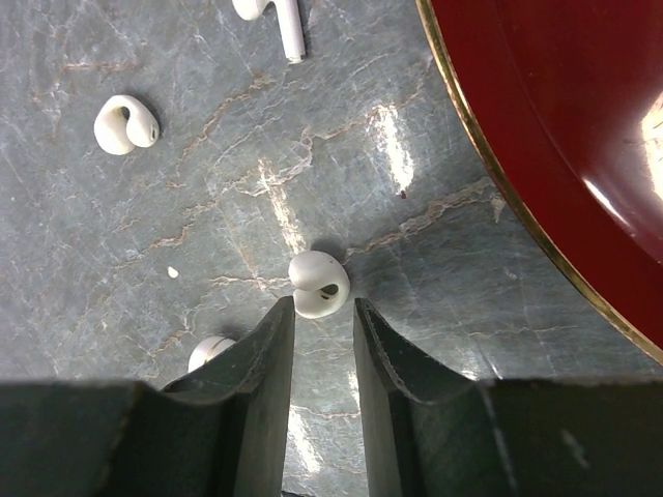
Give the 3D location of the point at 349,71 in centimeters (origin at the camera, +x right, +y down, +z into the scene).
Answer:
(0.6, -5.3, 12.1)

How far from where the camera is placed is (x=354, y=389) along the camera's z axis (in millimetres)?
178

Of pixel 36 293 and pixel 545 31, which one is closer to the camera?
pixel 545 31

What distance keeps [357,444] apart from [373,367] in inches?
4.99

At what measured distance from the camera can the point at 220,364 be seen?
86 millimetres

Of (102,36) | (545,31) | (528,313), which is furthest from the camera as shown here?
(102,36)

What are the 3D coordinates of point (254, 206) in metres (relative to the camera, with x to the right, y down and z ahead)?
(-0.030, -0.017, 0.161)

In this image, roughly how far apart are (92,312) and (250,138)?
0.191 metres

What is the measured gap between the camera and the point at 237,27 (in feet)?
0.433

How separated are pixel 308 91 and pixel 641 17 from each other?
85 mm

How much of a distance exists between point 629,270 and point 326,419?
0.147 metres

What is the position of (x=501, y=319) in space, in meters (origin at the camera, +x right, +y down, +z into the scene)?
(0.056, 0.023, 0.131)

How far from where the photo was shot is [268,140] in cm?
14.5

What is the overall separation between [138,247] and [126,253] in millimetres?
13

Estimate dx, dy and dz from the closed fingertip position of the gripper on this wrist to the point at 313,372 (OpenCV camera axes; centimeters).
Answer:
(-0.6, 3.6, 3.6)

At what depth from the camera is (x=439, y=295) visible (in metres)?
0.138

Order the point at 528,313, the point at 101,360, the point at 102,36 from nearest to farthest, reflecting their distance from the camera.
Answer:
the point at 528,313, the point at 102,36, the point at 101,360

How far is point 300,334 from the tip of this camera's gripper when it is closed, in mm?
36

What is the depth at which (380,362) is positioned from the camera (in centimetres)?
8.6

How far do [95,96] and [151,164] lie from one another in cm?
3.9

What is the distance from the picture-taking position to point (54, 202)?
231mm

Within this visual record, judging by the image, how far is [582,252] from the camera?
0.089m

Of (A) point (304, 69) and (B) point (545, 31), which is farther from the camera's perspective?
(A) point (304, 69)

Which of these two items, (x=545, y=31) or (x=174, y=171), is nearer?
(x=545, y=31)

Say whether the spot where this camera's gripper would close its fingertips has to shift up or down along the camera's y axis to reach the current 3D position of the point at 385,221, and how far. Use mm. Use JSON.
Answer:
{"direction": "up", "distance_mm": 30}

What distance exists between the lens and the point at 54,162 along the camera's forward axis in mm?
214

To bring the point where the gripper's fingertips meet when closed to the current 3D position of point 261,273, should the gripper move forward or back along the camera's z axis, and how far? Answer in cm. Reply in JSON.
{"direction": "forward", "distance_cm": 2.6}
